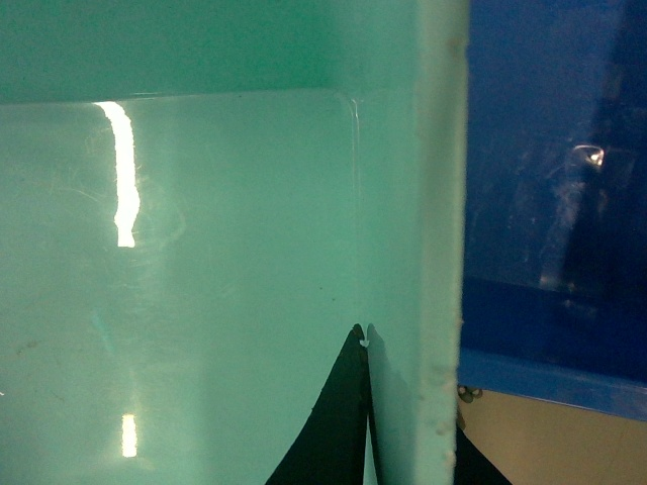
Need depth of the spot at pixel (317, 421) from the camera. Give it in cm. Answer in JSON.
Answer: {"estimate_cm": 7.0}
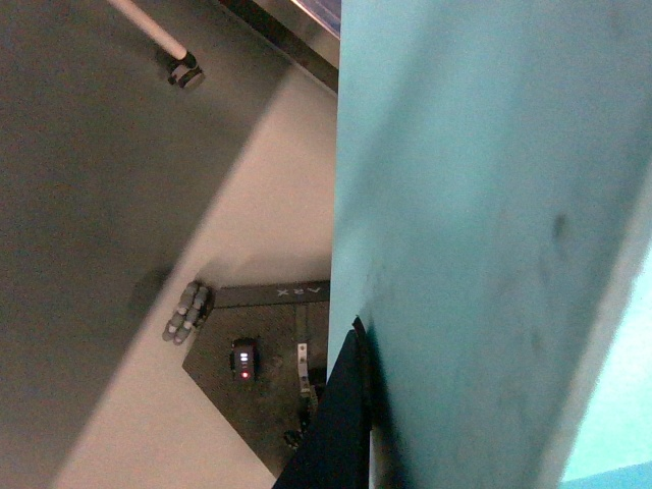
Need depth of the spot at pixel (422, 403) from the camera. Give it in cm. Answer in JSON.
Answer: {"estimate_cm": 7.3}
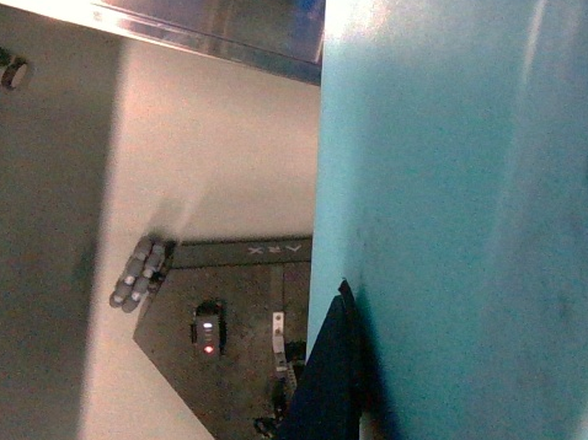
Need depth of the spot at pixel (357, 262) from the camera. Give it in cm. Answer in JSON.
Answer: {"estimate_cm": 9.8}
